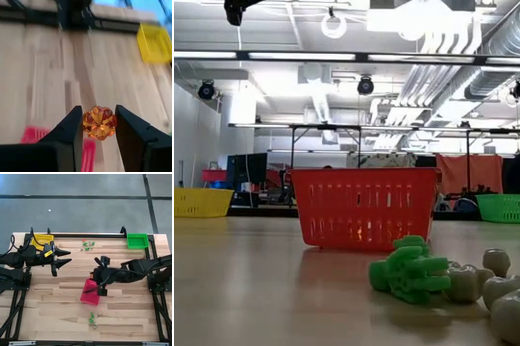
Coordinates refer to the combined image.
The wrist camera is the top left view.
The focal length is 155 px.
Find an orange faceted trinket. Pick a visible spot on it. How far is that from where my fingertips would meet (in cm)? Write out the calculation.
Where the fingertips would meet: pixel (102, 112), depth ≈ 10.9 cm
Orange faceted trinket: pixel (99, 122), depth ≈ 9.5 cm
Forward = object depth - fingertip depth = 9.5 - 10.9 = -1.4 cm
Right of the fingertips ≈ -0.3 cm
Down from the fingertips ≈ 0.4 cm
Distance = √(forward² + right² + down²) = √((-1.4)² + (-0.3)² + 0.4²) = 1.5 cm
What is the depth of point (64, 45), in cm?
52.3
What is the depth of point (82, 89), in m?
0.455
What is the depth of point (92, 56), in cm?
52.8
